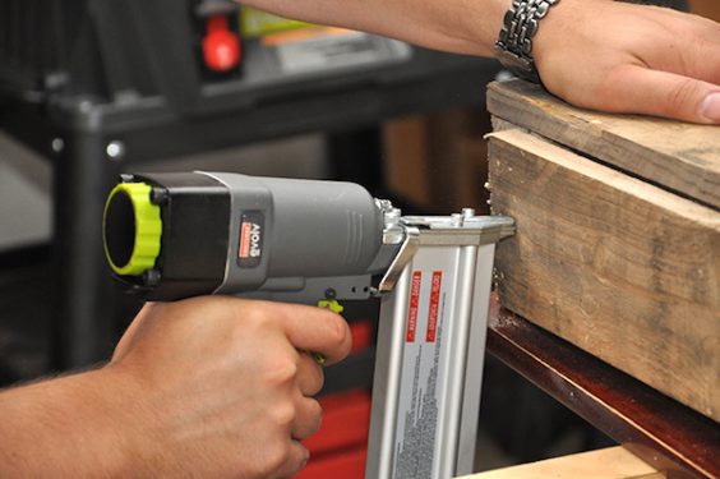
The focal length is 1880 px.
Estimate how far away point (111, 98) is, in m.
1.719
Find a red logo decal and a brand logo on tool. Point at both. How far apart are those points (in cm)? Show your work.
Red logo decal: pixel (414, 307), depth ≈ 112.1 cm
Brand logo on tool: pixel (250, 239), depth ≈ 105.4 cm
Gap across the image ≈ 10.2 cm
Depth gap = 112.1 - 105.4 = 6.7 cm
Total distance = √(gap across the image² + depth gap²) = √(10.2² + 6.7²) = 12.2 cm
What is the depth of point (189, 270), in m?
1.042
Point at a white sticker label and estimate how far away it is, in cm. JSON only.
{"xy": [328, 53], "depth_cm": 183.5}
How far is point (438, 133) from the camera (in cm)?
235.7
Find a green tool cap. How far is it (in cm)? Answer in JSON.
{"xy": [132, 229], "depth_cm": 103.6}
